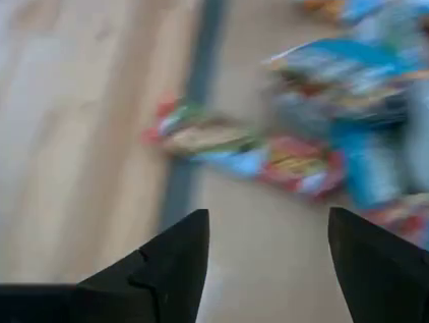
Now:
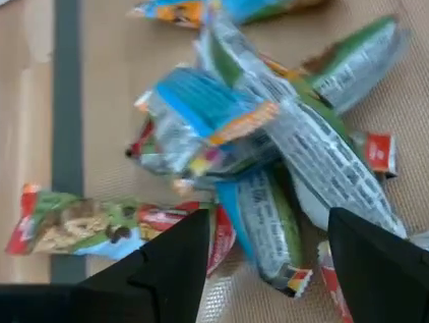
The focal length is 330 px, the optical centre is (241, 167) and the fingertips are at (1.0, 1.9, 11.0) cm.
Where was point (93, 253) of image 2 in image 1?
[213, 161]
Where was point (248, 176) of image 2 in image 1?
[374, 129]
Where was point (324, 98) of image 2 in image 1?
out of view
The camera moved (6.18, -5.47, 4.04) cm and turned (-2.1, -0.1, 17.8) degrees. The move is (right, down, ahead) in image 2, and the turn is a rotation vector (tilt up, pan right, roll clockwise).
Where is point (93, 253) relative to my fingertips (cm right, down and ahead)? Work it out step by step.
Match in image 1: (213, 161)
Lens distortion: small
With the camera's turn undone = (213, 161) rotated by (2.1, 0.1, -17.8) degrees = (211, 158)
Parallax in x = 211 − 93 = 118 px
Pixels from centre = 211 − 241 = -30 px
Depth = (focal length × move right − pixels from centre × move ahead) ÷ parallax = (330 × 6.18 − (-30) × 4.04) ÷ 118 = (2039.4 − (-121.2)) ÷ 118 = 2160.6 ÷ 118 = 18.3 cm
Right of the camera = (x − centre x) × depth ÷ focal length = (93 − 241) × 18.3 ÷ 330 = -8.2 cm
Down from the camera = (y − centre y) × depth ÷ focal length = (253 − 167) × 18.3 ÷ 330 = 4.8 cm
Offset = (right, down, depth) − fingertips = (-8.2, 4.8, 18.3) − (1.0, 1.9, 11.0) = (-9.2, 2.9, 7.3) cm
Would closing now pinch that exact spot? no
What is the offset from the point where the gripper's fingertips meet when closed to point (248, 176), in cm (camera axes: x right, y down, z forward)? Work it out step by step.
Match in image 1: (374, 129)
Lens distortion: small
With the camera's turn undone = (374, 129) rotated by (2.1, 0.1, -17.8) degrees = (356, 78)
Parallax in x = 356 − 248 = 108 px
Pixels from centre = 356 − 241 = 115 px
Depth = (focal length × move right − pixels from centre × move ahead) ÷ parallax = (330 × 6.18 − 115 × 4.04) ÷ 108 = (2039.4 − 464.6) ÷ 108 = 1574.8 ÷ 108 = 14.6 cm
Right of the camera = (x − centre x) × depth ÷ focal length = (248 − 241) × 14.6 ÷ 330 = 0.3 cm
Down from the camera = (y − centre y) × depth ÷ focal length = (176 − 167) × 14.6 ÷ 330 = 0.4 cm
Offset = (right, down, depth) − fingertips = (0.3, 0.4, 14.6) − (1.0, 1.9, 11.0) = (-0.7, -1.5, 3.6) cm
Would closing now pinch that exact spot? no
